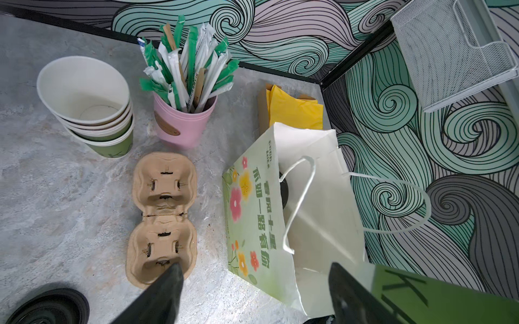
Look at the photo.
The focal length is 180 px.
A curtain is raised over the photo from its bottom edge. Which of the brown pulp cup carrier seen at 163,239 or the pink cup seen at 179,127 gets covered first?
the brown pulp cup carrier

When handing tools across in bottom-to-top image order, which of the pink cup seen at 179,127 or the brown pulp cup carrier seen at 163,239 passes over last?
the pink cup

